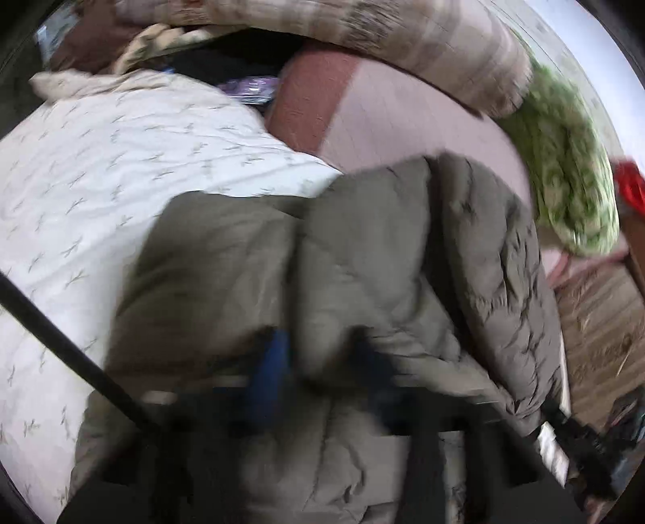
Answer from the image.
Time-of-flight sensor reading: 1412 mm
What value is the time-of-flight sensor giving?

1412 mm

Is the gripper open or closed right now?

The gripper looks open.

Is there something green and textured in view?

Yes, there is a green textured fabric item near the right side.

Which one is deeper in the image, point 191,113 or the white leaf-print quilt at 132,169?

point 191,113

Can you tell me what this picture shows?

A blurry black gripper is held over a puffy grey-brown quilted item lying on white printed bedding, with pink, green and striped soft furnishings behind it.

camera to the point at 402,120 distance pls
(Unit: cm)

30.1 centimeters

